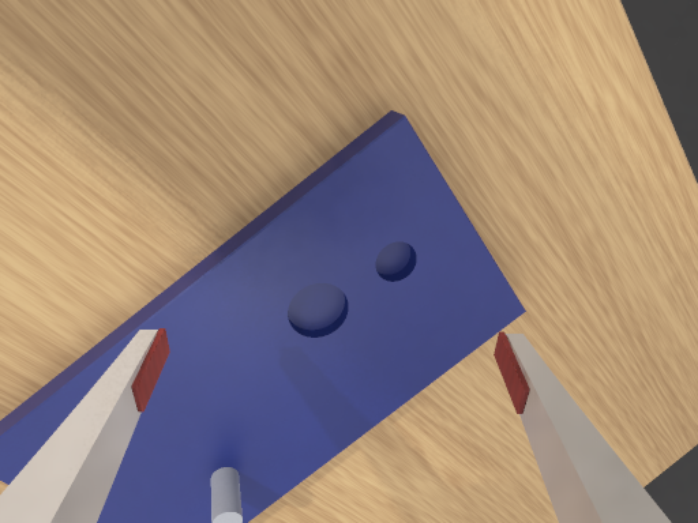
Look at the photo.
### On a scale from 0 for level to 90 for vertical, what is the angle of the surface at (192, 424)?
0°

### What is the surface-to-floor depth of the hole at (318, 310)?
0.2 inches

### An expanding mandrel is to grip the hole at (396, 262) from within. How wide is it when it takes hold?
0.5 inches

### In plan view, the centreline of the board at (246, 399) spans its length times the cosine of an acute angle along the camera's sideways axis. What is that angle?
35°

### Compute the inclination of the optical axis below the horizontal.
62°

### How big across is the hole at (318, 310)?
0.7 inches

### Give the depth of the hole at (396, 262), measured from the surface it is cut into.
0.2 inches

